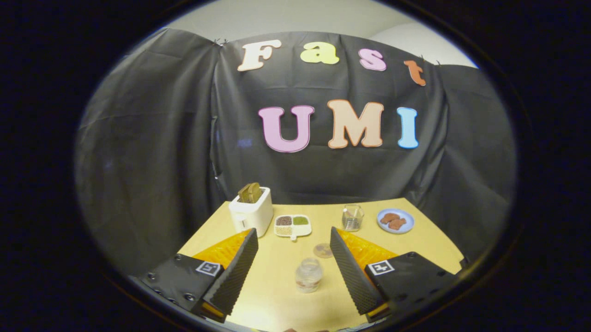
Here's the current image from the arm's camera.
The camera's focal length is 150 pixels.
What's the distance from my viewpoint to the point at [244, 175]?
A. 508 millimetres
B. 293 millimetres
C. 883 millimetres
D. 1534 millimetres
C. 883 millimetres
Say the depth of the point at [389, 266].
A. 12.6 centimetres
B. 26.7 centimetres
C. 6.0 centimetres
C. 6.0 centimetres
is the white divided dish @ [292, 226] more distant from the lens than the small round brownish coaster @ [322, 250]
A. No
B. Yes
B. Yes
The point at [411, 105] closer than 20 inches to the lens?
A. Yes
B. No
B. No
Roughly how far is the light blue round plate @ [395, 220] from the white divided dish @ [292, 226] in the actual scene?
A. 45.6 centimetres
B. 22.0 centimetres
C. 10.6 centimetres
A. 45.6 centimetres
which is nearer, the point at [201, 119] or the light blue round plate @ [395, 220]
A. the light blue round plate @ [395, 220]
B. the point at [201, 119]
A. the light blue round plate @ [395, 220]
